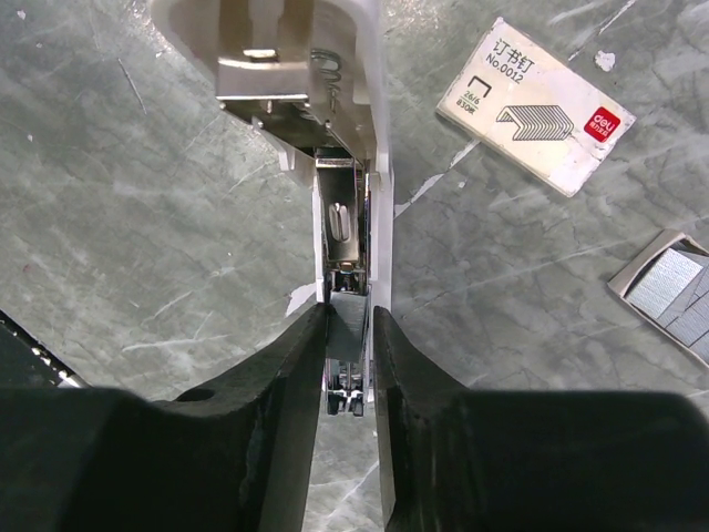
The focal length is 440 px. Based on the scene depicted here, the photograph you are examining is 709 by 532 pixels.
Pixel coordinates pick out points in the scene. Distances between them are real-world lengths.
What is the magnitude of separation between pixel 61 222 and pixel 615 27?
0.22 meters

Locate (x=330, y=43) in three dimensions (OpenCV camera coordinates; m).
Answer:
(-0.004, -0.031, 0.060)

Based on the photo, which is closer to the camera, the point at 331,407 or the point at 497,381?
the point at 331,407

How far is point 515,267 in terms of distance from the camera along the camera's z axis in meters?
0.17

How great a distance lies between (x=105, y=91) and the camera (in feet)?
0.54

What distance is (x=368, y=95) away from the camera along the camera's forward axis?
0.08 metres

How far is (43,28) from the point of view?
0.526ft

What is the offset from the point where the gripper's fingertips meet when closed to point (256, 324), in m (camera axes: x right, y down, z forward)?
(-0.041, 0.008, 0.041)

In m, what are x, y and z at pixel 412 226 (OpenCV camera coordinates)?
(0.019, -0.014, 0.169)

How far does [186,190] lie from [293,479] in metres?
0.13

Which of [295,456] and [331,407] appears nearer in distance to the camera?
[295,456]

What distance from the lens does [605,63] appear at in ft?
0.47

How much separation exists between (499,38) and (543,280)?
0.09m

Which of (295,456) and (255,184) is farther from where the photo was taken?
(255,184)

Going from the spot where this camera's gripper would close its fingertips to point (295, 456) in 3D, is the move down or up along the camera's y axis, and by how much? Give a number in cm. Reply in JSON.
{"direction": "down", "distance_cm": 2.0}

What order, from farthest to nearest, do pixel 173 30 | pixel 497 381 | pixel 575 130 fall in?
pixel 497 381
pixel 575 130
pixel 173 30

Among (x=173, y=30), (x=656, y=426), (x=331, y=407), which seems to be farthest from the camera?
(x=331, y=407)

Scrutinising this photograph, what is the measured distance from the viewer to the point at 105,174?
0.578 ft

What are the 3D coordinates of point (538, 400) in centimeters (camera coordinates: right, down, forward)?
(1.4, 1.1, 3.4)

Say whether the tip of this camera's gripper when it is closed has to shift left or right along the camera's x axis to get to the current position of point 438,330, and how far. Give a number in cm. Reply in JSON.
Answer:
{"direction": "right", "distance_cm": 3.7}

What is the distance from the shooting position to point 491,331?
18.0cm

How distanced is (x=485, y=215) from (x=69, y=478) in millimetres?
154

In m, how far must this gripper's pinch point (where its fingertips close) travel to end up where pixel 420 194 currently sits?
0.06

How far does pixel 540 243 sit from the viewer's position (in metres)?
0.17

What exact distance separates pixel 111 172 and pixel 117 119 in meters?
0.02

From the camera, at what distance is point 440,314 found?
180 mm

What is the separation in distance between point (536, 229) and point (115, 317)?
0.19 meters
